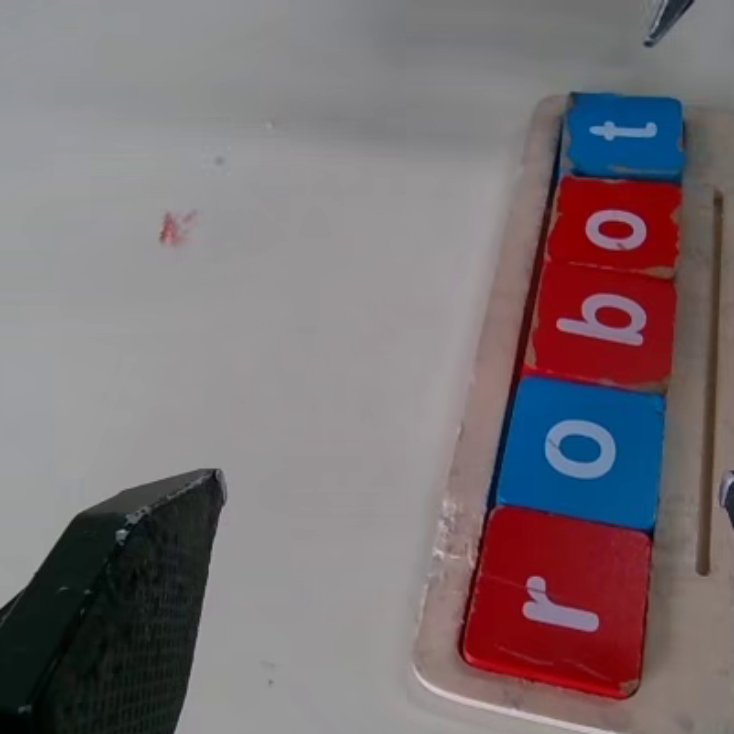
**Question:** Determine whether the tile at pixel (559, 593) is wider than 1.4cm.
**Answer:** yes

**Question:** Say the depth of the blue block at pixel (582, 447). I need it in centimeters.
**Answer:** From where the picture was taken, the blue block at pixel (582, 447) is about 14.3cm away.

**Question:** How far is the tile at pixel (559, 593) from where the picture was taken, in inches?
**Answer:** Looking through the camera, the tile at pixel (559, 593) is about 5.1in away.

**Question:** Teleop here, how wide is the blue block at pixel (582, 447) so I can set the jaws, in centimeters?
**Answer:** The width of the blue block at pixel (582, 447) is 3.0cm.

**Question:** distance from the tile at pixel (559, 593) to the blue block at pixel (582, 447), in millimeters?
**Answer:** distance from the tile at pixel (559, 593) to the blue block at pixel (582, 447) is roughly 30mm

